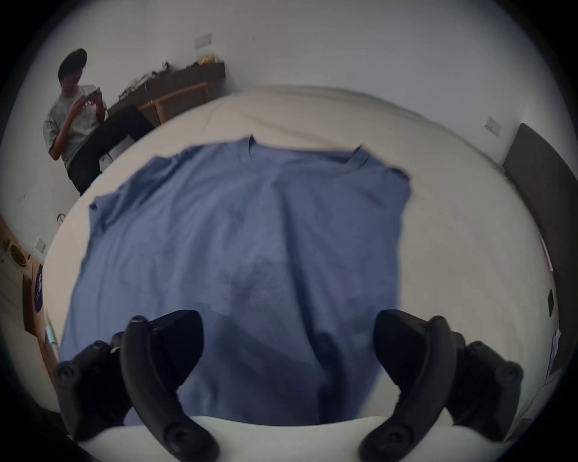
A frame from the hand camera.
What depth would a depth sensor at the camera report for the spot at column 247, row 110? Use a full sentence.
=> The spot at column 247, row 110 appears at a camera distance of 0.425 metres.
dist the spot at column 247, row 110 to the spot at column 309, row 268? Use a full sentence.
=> The distance from the spot at column 247, row 110 to the spot at column 309, row 268 is 0.515 metres.
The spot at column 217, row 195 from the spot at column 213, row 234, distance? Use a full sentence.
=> A string stretched from the spot at column 217, row 195 to the spot at column 213, row 234 would measure 0.052 metres.
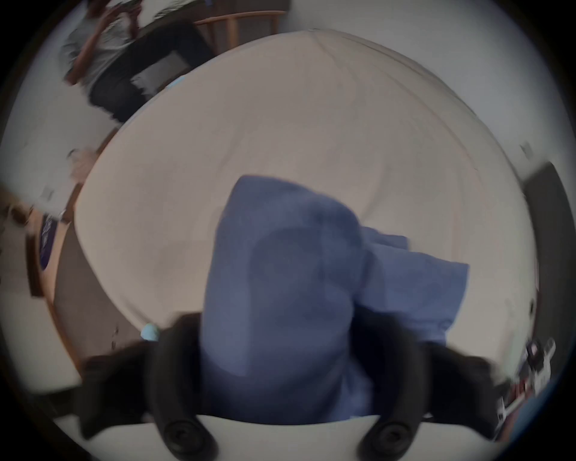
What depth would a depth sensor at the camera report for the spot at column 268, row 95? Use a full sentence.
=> The spot at column 268, row 95 appears at a camera distance of 0.226 metres.
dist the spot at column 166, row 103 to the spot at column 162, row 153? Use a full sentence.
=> The distance from the spot at column 166, row 103 to the spot at column 162, row 153 is 0.133 metres.
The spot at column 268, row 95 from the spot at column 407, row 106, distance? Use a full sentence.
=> A string stretched from the spot at column 268, row 95 to the spot at column 407, row 106 would measure 0.303 metres.
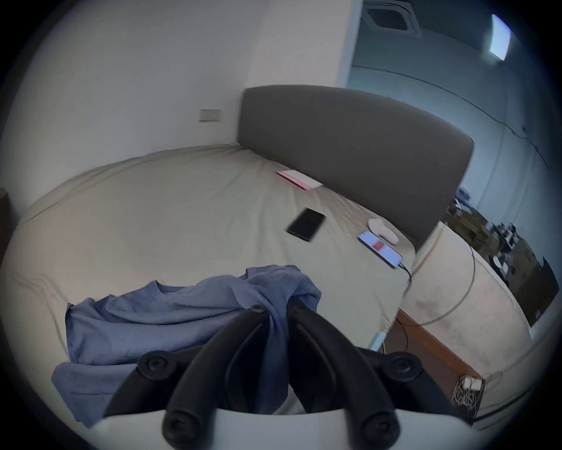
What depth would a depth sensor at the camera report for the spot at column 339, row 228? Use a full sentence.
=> The spot at column 339, row 228 appears at a camera distance of 0.546 metres.
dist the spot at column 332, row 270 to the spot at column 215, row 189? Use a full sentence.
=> The distance from the spot at column 332, row 270 to the spot at column 215, row 189 is 0.495 metres.
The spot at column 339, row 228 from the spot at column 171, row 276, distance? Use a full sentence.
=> A string stretched from the spot at column 339, row 228 to the spot at column 171, row 276 would measure 0.509 metres.
